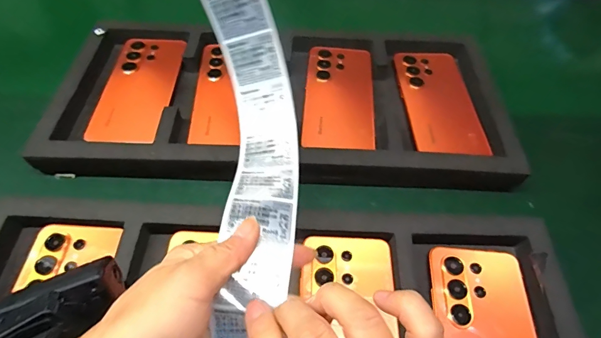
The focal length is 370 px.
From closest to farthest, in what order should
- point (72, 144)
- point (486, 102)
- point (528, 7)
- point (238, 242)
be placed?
point (238, 242) < point (72, 144) < point (486, 102) < point (528, 7)

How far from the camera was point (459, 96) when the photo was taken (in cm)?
43.7

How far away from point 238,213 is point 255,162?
62 mm

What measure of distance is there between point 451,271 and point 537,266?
0.230 ft

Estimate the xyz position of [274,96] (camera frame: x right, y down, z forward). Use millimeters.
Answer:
(-21, -57, 295)

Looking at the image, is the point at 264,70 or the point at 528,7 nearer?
the point at 264,70

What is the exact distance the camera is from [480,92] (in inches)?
16.81

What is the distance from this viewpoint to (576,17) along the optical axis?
1471 mm

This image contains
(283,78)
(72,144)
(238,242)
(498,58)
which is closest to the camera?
(238,242)

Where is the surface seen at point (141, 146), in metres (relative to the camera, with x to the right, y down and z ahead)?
(-0.155, -0.022, 0.364)

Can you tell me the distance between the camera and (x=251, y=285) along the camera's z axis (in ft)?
0.690

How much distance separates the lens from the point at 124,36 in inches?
18.89

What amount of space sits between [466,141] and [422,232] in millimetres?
132

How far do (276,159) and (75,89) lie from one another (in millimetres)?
271

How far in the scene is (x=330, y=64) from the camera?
18.17 inches

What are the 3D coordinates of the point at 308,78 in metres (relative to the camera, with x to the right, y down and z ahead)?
(0.009, -0.108, 0.446)

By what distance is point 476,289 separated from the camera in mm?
313

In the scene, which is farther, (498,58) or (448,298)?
(498,58)

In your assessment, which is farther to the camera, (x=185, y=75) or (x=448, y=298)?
(x=185, y=75)

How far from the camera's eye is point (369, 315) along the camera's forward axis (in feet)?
0.527

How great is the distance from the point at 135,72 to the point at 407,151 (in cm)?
32.5

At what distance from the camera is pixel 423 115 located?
0.419m

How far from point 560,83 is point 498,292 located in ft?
4.843
